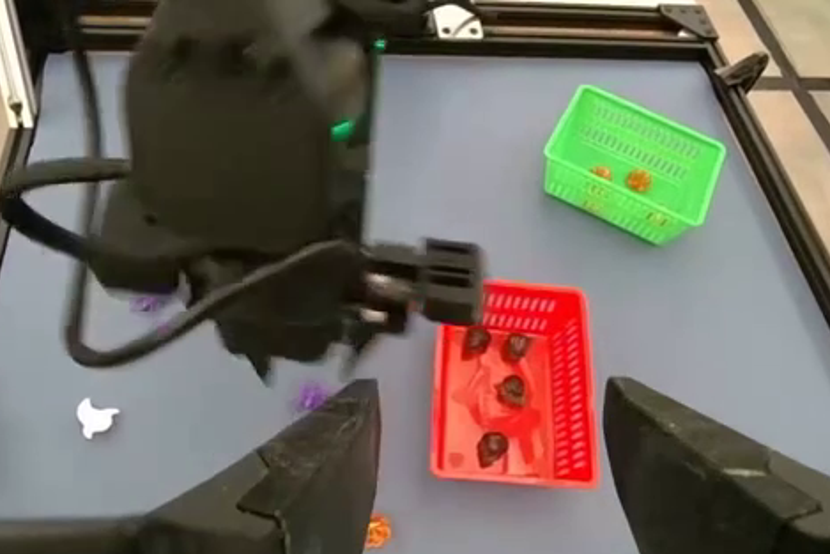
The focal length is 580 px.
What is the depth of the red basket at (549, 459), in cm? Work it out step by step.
Physical size ≈ 11.7 cm
Opposite edges: (434, 384), (591, 384)
Apparent size = 591 − 434 = 157 px
Depth = focal length × physical size / apparent size = 580 × 11.7 / 157 = 43.2 cm
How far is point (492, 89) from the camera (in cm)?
63.1
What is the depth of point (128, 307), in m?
0.458
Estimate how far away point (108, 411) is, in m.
0.413
